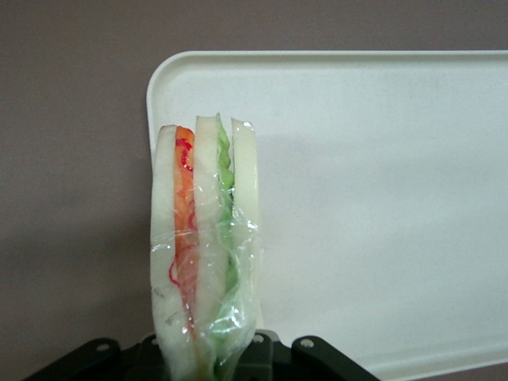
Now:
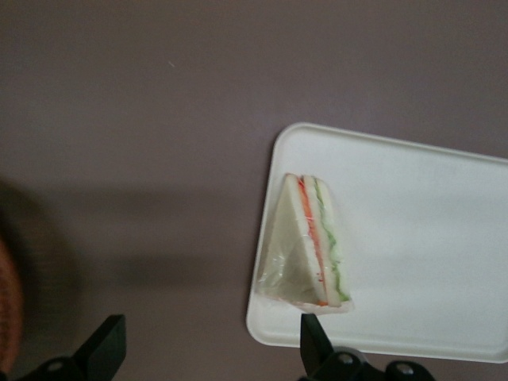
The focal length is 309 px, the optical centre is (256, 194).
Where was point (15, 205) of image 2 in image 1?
out of view
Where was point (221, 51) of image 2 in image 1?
out of view
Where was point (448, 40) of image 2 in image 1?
out of view
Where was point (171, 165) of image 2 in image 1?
out of view
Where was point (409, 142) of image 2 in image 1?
[361, 53]
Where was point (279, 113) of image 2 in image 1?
[144, 46]
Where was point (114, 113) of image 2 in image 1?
out of view
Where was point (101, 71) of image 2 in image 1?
out of view
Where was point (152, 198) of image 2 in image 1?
out of view
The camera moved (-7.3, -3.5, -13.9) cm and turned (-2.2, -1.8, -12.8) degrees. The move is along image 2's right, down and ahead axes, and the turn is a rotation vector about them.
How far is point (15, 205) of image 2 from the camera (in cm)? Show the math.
In image 1: out of view, so can't triangulate
Estimated depth: about 32.9 cm
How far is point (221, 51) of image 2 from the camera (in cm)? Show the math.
In image 1: out of view, so can't triangulate
Estimated depth: about 34.0 cm
